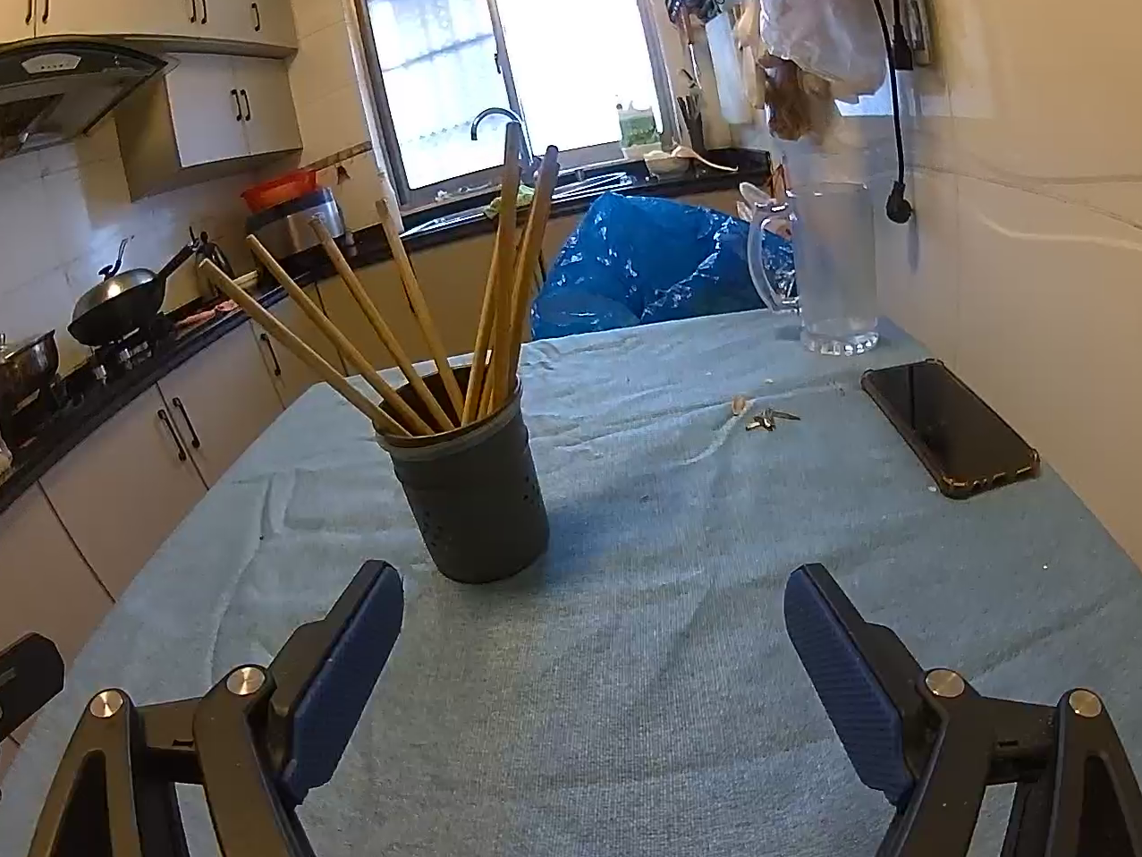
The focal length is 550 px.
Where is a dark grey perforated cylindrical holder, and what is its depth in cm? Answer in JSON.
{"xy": [470, 482], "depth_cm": 26.5}
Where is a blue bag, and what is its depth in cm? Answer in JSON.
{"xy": [639, 259], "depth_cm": 85.6}
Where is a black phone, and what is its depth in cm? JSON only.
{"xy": [972, 453], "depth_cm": 29.1}
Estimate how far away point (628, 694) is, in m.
0.216
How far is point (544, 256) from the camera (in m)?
1.511
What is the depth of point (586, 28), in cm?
171.1
